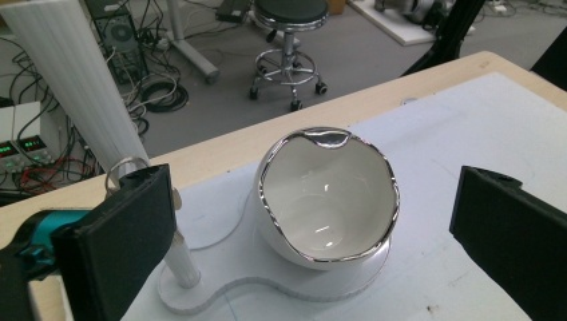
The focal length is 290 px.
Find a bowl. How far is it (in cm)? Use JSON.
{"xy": [328, 201], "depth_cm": 32.5}
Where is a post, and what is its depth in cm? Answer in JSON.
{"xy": [86, 114], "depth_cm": 10.8}
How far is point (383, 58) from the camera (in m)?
1.877
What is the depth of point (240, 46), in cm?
181.1
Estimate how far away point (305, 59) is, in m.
1.719
